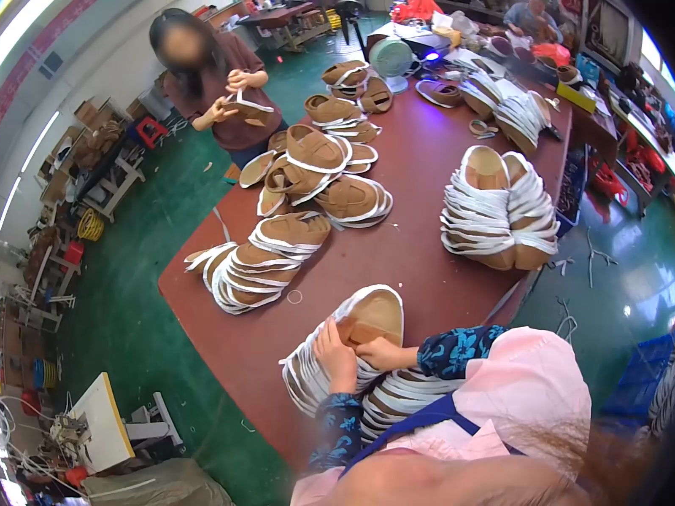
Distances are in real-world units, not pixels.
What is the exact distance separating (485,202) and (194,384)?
1959mm

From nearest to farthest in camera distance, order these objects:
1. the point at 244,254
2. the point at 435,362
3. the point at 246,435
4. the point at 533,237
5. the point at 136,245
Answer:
the point at 435,362 < the point at 533,237 < the point at 244,254 < the point at 246,435 < the point at 136,245

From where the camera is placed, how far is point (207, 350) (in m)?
0.816

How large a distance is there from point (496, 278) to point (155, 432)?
6.890 feet

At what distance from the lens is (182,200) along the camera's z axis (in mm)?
2014

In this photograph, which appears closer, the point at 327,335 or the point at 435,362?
the point at 435,362

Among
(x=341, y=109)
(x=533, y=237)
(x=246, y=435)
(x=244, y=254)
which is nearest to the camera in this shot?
(x=533, y=237)

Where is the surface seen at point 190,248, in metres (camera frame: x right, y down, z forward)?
(-0.612, -0.019, 0.964)

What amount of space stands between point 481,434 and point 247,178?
111.2cm

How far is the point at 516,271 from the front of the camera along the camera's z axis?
0.689m

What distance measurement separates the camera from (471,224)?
63.2cm

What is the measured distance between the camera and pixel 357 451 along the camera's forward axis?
417mm

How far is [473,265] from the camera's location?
27.96 inches

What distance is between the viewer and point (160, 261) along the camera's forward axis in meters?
1.930

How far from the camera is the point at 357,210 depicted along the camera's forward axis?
80.7 centimetres

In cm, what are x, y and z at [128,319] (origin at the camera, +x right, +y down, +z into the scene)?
(-183.6, 60.2, 168.8)

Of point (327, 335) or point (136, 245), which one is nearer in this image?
point (327, 335)

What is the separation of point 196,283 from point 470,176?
3.342ft

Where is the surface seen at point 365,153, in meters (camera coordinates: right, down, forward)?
(0.113, -0.377, 0.933)

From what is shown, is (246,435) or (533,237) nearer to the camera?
(533,237)

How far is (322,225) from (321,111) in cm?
50.3

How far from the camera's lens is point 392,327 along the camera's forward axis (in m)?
0.637

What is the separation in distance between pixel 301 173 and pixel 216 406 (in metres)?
1.588
